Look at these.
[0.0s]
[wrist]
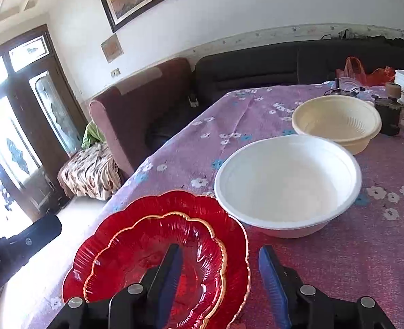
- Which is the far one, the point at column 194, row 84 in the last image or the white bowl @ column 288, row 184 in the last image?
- The point at column 194, row 84 in the last image.
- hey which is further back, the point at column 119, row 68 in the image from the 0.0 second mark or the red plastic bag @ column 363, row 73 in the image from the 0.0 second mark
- The point at column 119, row 68 in the image from the 0.0 second mark.
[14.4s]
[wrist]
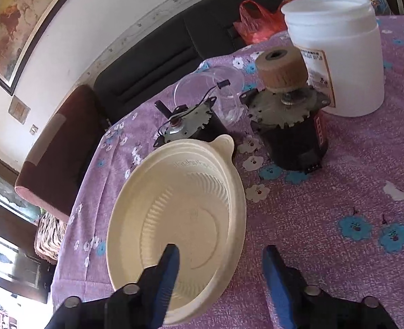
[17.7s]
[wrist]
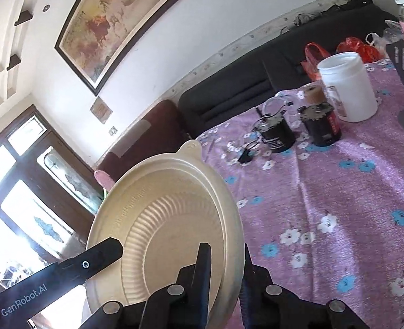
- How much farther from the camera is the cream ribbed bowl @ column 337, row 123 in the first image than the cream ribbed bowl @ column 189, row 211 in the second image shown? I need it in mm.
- 115 mm.
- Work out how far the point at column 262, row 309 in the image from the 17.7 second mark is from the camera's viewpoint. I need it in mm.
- 63 mm.
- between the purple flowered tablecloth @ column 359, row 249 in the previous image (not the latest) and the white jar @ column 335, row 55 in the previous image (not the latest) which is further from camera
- The white jar.
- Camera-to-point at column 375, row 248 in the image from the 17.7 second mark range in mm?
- 138 mm.
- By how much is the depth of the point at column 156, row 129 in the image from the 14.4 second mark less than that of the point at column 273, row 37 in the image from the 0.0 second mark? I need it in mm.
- 993 mm.
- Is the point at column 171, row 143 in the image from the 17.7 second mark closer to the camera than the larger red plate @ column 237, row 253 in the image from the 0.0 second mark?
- No.
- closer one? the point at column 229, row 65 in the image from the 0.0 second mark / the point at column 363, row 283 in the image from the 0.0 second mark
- The point at column 363, row 283 in the image from the 0.0 second mark.
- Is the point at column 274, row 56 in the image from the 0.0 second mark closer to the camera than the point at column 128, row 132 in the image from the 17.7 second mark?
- Yes.
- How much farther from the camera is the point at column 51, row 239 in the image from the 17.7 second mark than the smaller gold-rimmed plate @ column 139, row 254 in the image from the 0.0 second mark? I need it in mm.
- 2126 mm.
